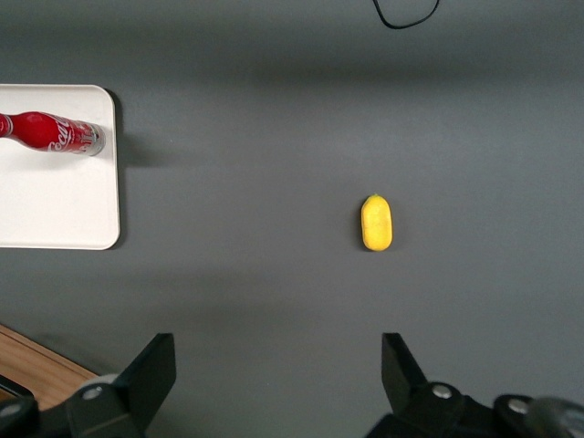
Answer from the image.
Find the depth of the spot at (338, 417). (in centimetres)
62.1
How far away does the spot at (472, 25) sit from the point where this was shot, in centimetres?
53.9
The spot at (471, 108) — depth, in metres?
0.554
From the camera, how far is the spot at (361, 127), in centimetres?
56.1
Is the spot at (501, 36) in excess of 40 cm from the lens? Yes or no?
yes
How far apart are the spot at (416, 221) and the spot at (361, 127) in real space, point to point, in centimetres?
17.7
